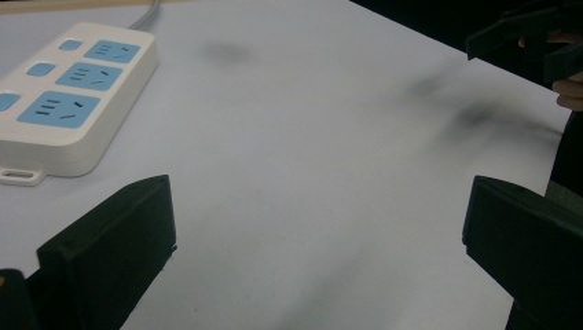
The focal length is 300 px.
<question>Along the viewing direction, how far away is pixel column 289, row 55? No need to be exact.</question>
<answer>Roughly 37 cm</answer>
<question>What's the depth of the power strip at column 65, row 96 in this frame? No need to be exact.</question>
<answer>Roughly 20 cm</answer>
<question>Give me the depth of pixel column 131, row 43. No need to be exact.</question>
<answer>Roughly 26 cm</answer>
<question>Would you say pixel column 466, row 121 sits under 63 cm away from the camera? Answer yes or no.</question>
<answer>Yes</answer>
